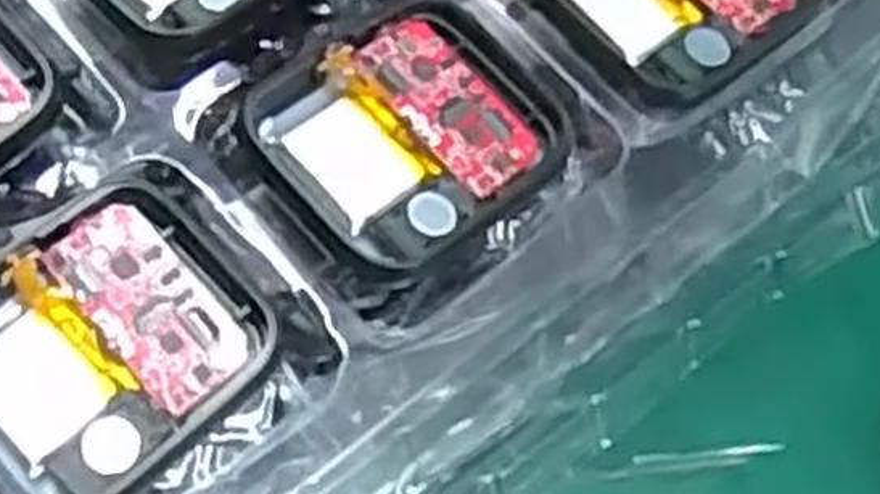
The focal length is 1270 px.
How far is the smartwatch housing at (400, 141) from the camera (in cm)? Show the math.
Edges: (328, 45), (485, 233)
Actual size ~ 3.7 cm
Size in the image = sqrt((485 - 328)**2 + (233 - 45)**2) = 245 px
Distance from the camera = focal length * actual size / size in the image = 1270 * 3.7 / 245 = 19.2 cm
